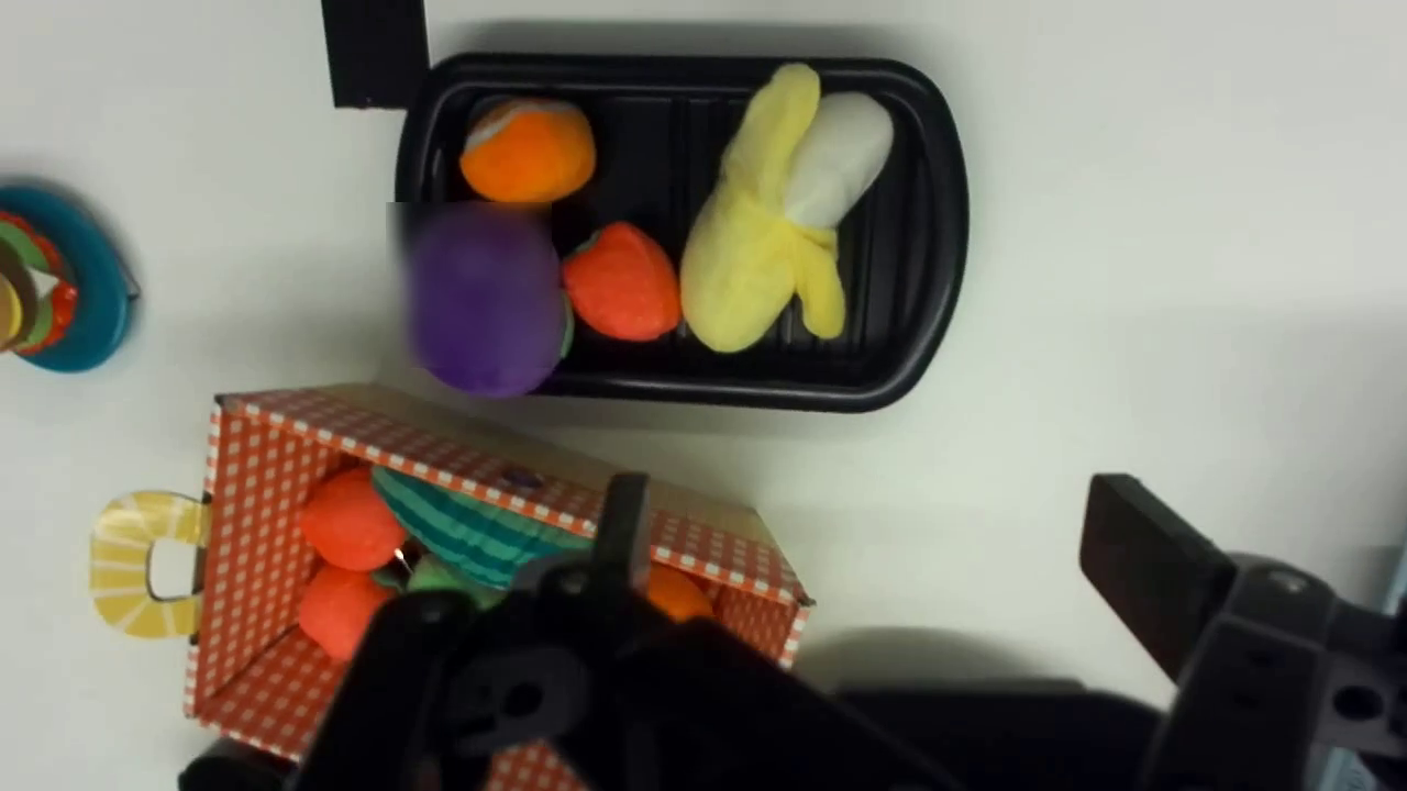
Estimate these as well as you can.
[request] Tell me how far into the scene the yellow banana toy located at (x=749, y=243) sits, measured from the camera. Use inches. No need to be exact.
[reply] Looks like 13 in.
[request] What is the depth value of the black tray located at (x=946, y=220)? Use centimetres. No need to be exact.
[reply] Around 34 cm.
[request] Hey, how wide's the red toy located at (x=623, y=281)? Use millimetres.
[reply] About 49 mm.
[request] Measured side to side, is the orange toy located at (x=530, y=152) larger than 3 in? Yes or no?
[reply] No
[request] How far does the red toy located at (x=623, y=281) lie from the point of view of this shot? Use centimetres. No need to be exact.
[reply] It's roughly 36 cm from the lens.
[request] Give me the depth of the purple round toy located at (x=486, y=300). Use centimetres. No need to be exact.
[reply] 34 cm, roughly.
